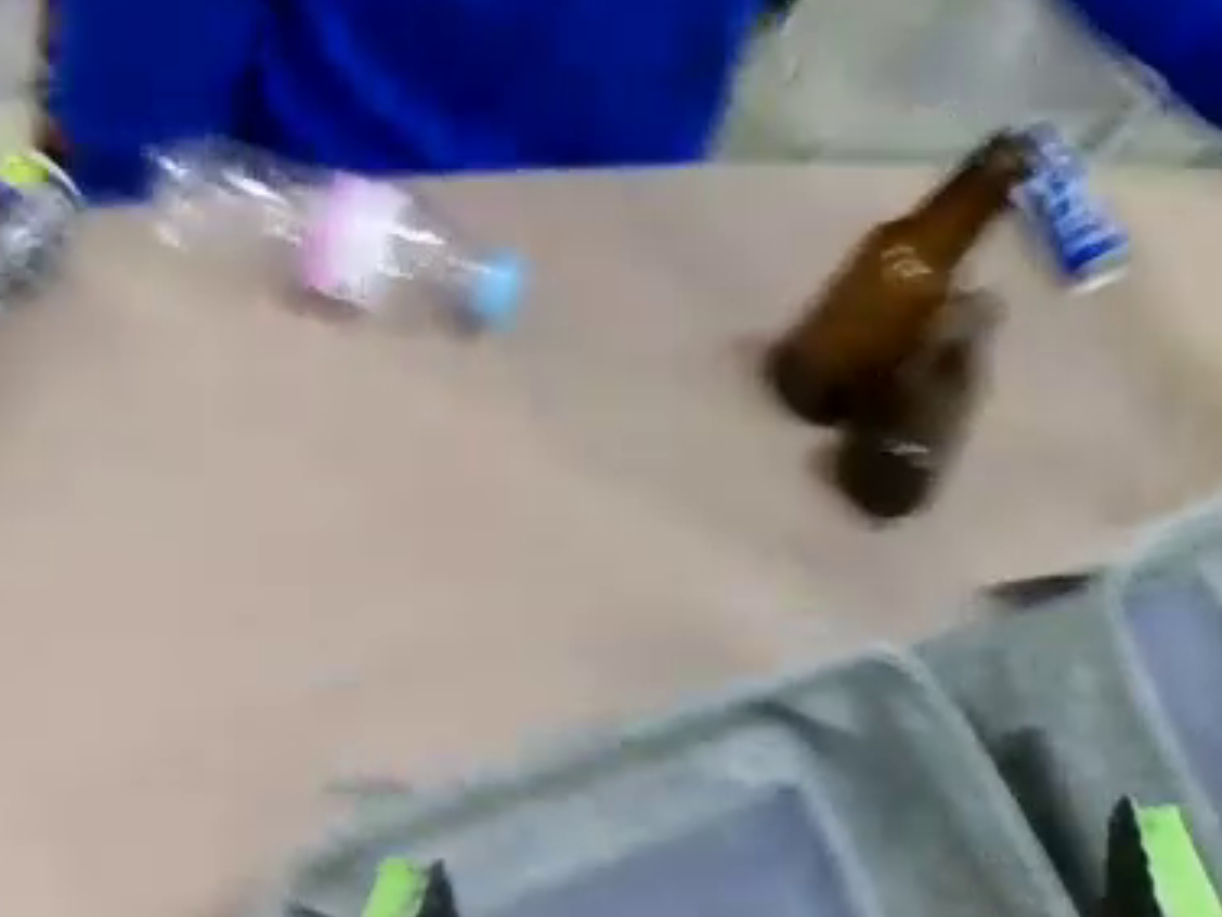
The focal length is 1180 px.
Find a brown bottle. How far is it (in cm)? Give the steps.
Pixel: (872, 313)
Endpoints: (866, 241), (941, 303)
Span in the image = √((941 − 866)² + (303 − 241)²) = 97 px
True span ≈ 4.7 cm
Distance from the camera = focal length × true span ÷ span in the image = 1180 × 4.7 ÷ 97 = 57.2 cm
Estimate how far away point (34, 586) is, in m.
0.389
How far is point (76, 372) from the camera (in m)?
0.437
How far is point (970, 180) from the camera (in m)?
0.511
